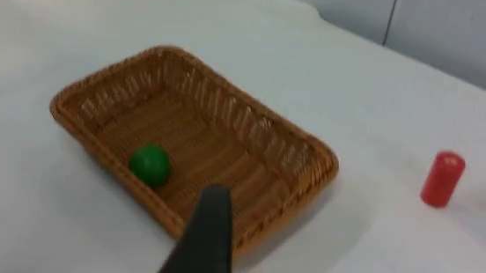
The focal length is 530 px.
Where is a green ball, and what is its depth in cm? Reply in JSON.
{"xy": [148, 163], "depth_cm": 55.8}
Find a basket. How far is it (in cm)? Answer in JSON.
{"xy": [160, 97], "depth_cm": 70.4}
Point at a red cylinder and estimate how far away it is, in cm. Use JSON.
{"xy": [447, 168], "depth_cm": 54.2}
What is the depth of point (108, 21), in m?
0.87
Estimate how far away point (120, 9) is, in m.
0.91
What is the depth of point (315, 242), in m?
0.54
